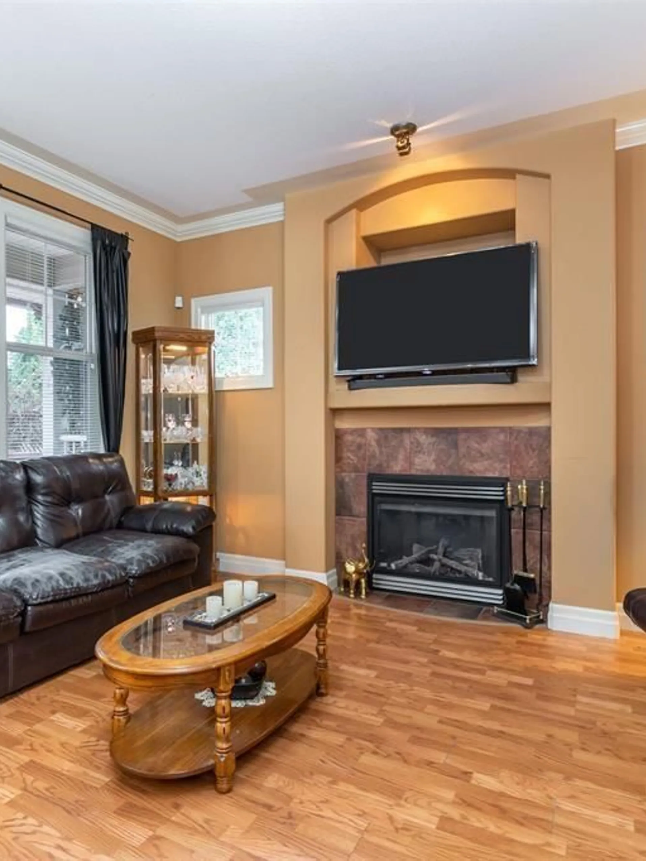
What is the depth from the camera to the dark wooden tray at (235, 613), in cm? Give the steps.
Opposite edges: (185, 626), (276, 596)
Real span across the view ≈ 37.9 cm
Span in pixels = sqrt((276 - 185)^2 + (626 - 596)^2) = 96 px
Focal length ≈ 560 px
Distance from the camera = focal length * real span / span in pixels = 560 * 37.9 / 96 = 221.1 cm
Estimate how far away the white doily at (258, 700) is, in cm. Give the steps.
Opposite edges: (196, 700), (277, 690)
Real span across the view ≈ 33.8 cm
Span in pixels = sqrt((277 - 196)^2 + (700 - 690)^2) = 82 px
Distance from the camera = focal length * real span / span in pixels = 560 * 33.8 / 82 = 230.8 cm
